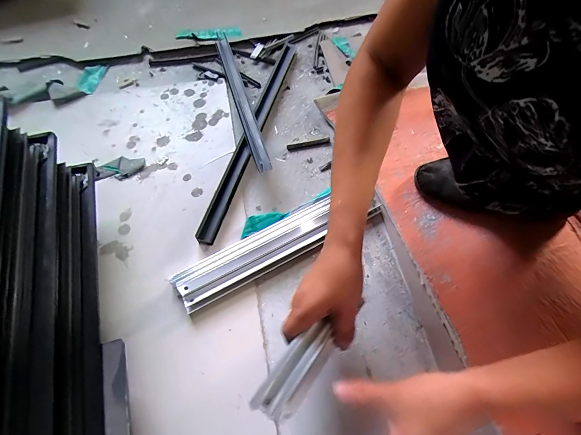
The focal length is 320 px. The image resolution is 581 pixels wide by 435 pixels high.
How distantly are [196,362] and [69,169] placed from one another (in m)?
0.327

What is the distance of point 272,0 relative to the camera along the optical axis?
3.155 ft

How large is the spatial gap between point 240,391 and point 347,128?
0.353 meters

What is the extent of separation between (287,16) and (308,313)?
41.65 inches

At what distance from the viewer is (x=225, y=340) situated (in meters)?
0.438

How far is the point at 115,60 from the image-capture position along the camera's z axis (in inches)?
27.07

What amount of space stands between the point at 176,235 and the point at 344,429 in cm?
35.9

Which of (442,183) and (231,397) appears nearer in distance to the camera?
(231,397)

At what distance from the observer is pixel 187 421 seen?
39.1 centimetres

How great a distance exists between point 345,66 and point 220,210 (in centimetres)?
41.9

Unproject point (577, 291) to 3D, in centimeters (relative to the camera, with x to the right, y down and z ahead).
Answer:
(40.7, 10.5, 44.8)

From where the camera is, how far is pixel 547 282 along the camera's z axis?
44.8cm

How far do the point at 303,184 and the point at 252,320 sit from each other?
0.792 feet

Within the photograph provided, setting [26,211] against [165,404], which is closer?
[26,211]

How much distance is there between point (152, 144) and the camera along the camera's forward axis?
0.594 meters

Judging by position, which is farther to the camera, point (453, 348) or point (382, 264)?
point (382, 264)

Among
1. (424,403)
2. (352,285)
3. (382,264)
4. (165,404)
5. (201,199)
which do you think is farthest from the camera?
(201,199)

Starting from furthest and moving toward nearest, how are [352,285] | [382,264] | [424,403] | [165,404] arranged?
[382,264] → [165,404] → [352,285] → [424,403]

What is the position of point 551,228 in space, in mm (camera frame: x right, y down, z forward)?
(407, 18, 495)

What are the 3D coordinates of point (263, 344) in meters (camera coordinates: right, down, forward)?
(-0.037, 0.176, 0.437)

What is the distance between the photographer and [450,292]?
0.452m

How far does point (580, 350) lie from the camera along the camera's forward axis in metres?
0.264

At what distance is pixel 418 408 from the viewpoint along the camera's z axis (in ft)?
0.894
